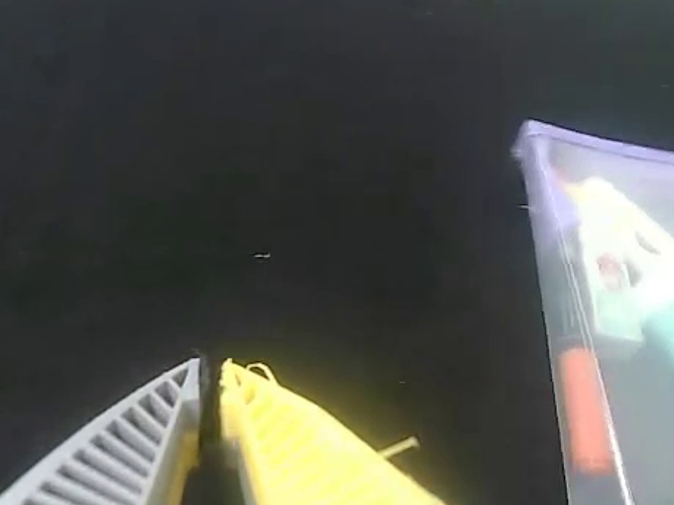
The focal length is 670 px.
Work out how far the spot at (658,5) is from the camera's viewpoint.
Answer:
41.1cm
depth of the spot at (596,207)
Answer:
29.4cm
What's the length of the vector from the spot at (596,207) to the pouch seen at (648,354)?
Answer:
7.1cm
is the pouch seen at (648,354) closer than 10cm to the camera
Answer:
no
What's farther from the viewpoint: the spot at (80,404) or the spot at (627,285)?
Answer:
the spot at (627,285)
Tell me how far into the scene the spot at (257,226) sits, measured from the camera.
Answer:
26.8cm
